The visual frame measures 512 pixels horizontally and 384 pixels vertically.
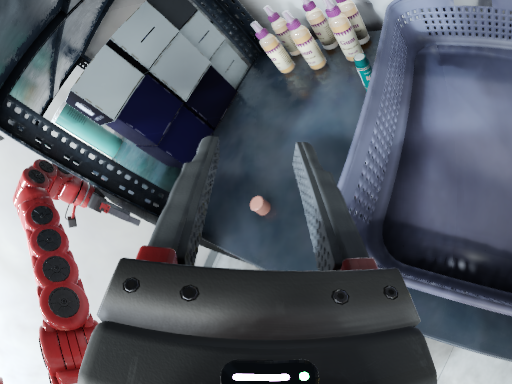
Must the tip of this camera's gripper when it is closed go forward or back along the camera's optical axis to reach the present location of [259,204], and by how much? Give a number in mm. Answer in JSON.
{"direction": "forward", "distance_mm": 170}

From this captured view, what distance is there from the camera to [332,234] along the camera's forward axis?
0.09 metres

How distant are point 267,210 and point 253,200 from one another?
0.02 meters

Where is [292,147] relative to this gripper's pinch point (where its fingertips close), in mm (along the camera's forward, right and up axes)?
(207, 53, 39)

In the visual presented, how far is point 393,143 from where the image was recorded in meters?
0.27

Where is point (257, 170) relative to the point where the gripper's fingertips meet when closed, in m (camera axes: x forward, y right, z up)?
(0.229, 0.002, 0.006)

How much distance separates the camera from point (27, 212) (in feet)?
1.05

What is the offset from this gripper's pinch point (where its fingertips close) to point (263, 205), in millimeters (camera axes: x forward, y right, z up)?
(170, 9, -45)

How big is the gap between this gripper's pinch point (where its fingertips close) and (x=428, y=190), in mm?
193

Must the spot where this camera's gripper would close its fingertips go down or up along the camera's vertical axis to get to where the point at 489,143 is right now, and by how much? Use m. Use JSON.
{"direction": "up", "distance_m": 0.026}

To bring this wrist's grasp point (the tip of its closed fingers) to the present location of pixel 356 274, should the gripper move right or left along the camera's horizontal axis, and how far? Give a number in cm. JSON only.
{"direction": "right", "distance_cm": 2.7}

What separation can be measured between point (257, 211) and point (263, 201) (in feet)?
0.05

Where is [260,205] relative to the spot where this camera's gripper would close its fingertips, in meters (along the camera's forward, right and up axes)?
(0.168, 0.005, -0.045)

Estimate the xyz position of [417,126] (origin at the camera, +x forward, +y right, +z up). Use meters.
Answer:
(0.262, 0.197, 0.080)

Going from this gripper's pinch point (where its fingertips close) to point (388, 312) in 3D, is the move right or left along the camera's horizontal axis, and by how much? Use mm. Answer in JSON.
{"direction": "right", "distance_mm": 33}

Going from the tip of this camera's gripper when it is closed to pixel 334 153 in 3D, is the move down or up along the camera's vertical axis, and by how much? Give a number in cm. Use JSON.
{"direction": "up", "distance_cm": 2.3}

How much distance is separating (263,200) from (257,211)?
17mm

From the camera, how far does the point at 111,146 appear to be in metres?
0.91

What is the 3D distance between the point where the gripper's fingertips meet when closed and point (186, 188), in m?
0.07

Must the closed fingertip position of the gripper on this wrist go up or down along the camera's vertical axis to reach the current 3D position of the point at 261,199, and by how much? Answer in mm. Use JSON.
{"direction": "down", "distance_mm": 37}
